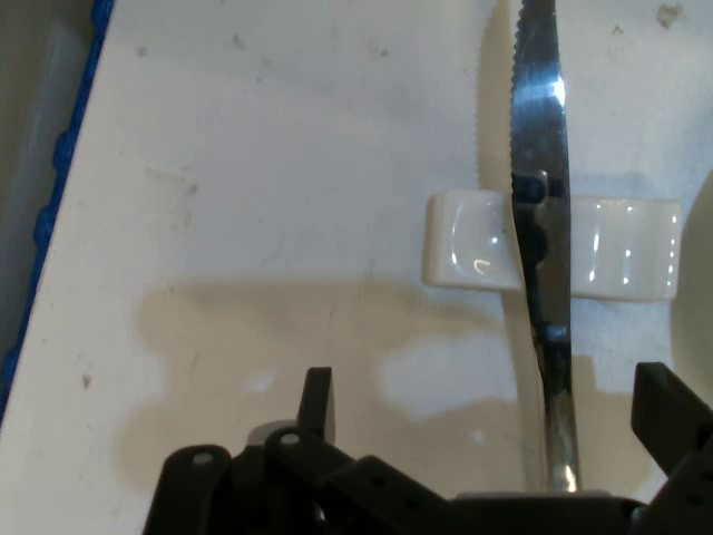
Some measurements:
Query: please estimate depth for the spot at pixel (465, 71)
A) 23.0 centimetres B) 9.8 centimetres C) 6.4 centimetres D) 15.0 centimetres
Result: A
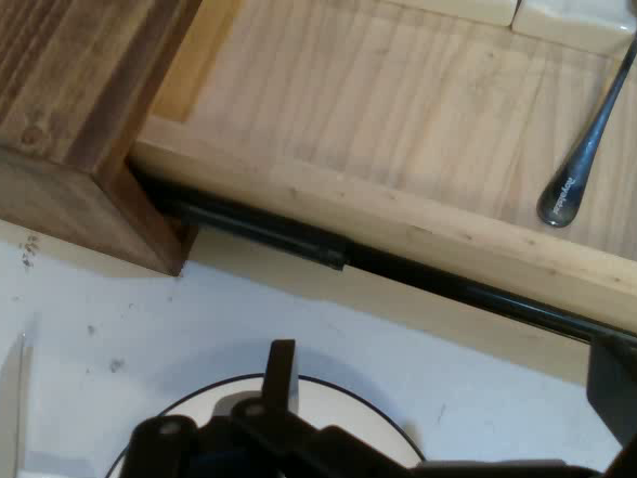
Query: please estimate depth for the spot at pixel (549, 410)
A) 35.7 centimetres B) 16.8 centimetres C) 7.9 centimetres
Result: A
